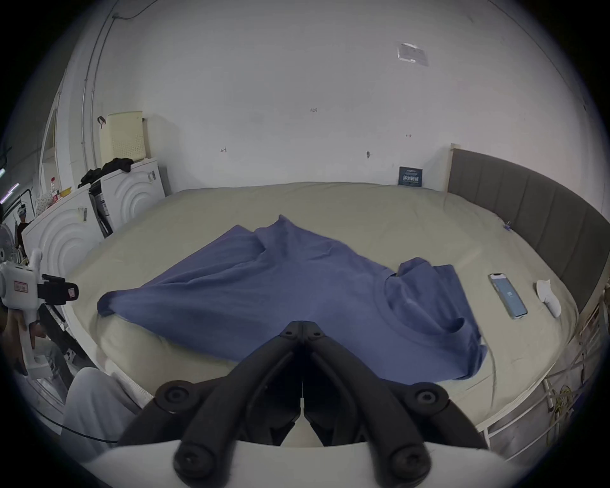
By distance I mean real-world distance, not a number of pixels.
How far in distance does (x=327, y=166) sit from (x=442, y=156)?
32.53 inches

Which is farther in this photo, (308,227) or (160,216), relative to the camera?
(160,216)

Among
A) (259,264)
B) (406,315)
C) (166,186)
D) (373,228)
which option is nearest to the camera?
(406,315)

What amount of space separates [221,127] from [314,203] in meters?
0.932

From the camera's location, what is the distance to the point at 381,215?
0.578 m

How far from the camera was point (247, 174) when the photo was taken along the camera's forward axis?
3.771ft

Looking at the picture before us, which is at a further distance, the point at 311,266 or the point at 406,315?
the point at 311,266

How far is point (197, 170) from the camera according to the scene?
116.1cm

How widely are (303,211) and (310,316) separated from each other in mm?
433

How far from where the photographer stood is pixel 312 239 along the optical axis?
0.430m

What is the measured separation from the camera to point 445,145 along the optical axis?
86.0 centimetres

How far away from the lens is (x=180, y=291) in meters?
0.285

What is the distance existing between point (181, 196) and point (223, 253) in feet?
3.167

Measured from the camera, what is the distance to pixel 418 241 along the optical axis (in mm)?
429

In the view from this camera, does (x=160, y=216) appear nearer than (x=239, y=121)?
Yes

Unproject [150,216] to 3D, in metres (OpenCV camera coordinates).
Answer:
(-0.850, -0.153, 0.744)

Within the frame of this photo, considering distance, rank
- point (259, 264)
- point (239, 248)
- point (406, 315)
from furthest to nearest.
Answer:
point (239, 248) → point (259, 264) → point (406, 315)

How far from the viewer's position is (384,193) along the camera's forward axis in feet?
2.710

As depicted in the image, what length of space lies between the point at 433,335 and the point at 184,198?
1.290 metres

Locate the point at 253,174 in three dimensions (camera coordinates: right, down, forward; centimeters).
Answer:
(-35.3, -47.9, 114.9)

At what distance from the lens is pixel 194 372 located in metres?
0.176

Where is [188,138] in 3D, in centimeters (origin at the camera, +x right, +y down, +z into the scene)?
(-88.7, -80.0, 103.0)

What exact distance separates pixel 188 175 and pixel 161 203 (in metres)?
0.390
